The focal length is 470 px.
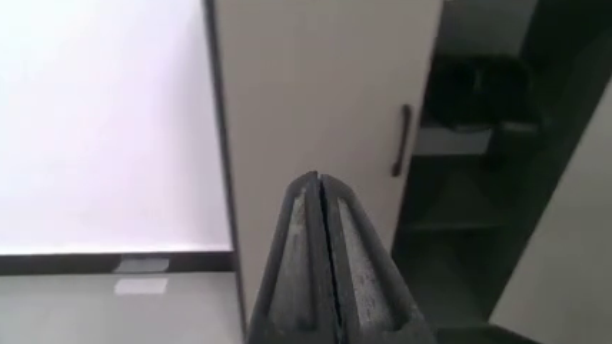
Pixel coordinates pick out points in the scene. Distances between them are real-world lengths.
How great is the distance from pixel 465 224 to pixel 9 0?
36.01 inches

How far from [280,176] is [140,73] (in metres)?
0.395

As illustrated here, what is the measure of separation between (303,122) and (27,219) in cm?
82.9

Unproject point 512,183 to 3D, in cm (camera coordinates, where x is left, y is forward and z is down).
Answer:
(-41.8, 96.3, 2.5)

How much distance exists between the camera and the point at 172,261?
1.223 metres

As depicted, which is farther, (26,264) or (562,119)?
(26,264)

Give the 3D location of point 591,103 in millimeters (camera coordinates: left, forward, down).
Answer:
(-410, 694, -97)

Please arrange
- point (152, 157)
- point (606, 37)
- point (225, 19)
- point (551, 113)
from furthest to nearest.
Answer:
point (152, 157) > point (551, 113) > point (606, 37) > point (225, 19)

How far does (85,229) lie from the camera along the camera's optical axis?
112.3 cm

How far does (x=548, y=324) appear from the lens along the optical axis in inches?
38.05

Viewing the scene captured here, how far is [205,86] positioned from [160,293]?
596mm

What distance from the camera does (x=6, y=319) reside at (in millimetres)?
1092

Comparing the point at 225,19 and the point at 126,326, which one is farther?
the point at 126,326

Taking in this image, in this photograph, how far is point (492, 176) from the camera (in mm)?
1031

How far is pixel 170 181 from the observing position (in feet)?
3.489

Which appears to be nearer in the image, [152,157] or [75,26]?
[75,26]

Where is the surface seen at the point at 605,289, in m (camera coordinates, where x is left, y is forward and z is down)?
(-0.554, 0.865, 0.218)

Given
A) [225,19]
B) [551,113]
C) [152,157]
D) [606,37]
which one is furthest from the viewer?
[152,157]

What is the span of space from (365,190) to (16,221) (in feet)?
2.883

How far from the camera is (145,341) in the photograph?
108.1 centimetres

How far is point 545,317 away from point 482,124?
0.503m

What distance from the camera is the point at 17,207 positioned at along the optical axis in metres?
1.050

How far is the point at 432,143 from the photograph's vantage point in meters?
1.046
